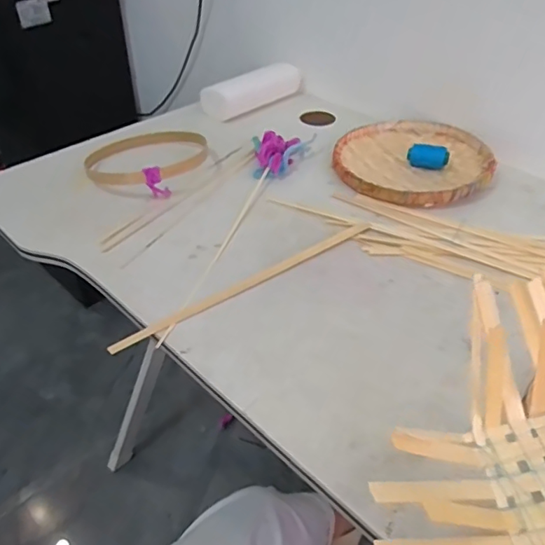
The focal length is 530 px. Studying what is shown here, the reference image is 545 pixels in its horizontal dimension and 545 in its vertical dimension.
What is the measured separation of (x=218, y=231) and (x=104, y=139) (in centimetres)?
30.6

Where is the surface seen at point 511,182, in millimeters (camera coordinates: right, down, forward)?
(318, -119, 733)

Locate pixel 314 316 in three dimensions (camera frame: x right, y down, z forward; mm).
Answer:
(42, 45, 534)

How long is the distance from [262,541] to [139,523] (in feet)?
2.13

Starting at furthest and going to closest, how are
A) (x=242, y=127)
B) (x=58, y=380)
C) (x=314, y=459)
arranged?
(x=58, y=380) > (x=242, y=127) > (x=314, y=459)

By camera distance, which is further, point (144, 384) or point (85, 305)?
point (85, 305)

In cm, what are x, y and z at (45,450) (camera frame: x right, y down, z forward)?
(-53.5, 41.8, 119.1)

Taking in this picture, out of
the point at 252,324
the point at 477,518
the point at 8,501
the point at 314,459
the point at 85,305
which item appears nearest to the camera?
the point at 477,518

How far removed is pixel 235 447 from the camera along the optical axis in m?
1.26

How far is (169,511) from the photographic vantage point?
118.4 cm

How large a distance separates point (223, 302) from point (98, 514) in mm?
855

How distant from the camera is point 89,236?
2.075 ft

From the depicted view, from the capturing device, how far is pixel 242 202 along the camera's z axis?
0.69 metres

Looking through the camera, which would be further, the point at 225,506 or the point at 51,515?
the point at 51,515

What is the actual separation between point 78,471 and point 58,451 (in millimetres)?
71

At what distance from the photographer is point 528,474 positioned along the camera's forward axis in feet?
0.99

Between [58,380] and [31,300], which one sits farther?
[31,300]

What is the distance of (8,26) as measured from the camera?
118.5cm

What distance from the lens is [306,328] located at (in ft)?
1.71

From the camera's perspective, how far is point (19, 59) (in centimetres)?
124.3

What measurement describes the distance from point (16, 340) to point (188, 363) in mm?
1142

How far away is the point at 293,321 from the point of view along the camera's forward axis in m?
0.53

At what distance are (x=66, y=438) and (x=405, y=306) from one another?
98.3cm
